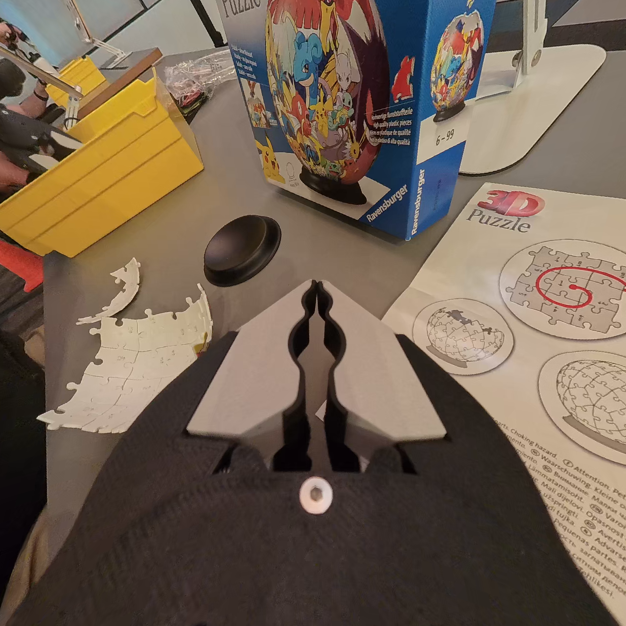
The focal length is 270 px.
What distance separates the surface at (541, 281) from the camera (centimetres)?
15 cm
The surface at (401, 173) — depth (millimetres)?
160 mm
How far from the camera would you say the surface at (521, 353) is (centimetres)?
14 cm
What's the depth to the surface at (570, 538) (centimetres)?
10 cm
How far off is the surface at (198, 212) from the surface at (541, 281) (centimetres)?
37 cm
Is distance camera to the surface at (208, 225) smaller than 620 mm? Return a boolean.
true
